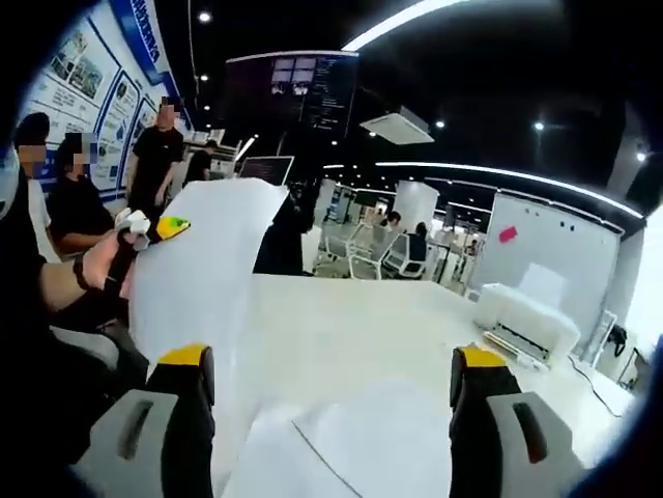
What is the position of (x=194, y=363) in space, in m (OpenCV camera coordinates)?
(-0.066, 0.053, 0.079)

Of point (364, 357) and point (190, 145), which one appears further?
point (190, 145)

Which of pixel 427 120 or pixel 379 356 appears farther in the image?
pixel 427 120

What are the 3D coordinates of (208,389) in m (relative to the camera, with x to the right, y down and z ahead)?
(-0.058, 0.064, 0.075)

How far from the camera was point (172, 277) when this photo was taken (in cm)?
21.2

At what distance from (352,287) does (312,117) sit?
623 mm

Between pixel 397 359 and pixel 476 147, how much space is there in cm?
408.3

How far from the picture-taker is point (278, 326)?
0.404 meters

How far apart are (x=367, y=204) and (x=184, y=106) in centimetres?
467.4

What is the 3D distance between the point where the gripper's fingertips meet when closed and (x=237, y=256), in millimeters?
161

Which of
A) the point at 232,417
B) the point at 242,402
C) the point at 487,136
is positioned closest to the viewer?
the point at 232,417

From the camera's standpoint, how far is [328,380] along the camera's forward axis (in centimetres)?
29.2

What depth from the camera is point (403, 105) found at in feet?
8.419

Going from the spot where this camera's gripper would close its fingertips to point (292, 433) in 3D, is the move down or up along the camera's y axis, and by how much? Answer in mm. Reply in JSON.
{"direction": "down", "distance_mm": 153}

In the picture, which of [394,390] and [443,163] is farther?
[443,163]

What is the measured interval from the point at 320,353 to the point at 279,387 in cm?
11.6

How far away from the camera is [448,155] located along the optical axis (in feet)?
12.261

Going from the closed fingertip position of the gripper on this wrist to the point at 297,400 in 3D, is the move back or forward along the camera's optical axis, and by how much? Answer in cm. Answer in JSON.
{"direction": "forward", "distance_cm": 11.0}

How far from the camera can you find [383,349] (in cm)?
40.9

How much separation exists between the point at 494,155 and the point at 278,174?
4.021 metres

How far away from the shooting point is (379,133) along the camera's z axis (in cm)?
338.5

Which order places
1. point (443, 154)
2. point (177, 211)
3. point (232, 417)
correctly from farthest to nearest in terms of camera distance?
point (443, 154), point (177, 211), point (232, 417)

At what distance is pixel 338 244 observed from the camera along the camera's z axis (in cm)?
313.1

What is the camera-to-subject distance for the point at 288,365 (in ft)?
0.995

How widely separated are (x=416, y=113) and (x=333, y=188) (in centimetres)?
257.0

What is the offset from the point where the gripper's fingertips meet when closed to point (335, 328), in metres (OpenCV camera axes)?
(-0.005, 0.110, 0.326)

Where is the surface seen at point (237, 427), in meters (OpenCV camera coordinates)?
(-0.106, 0.197, 0.167)
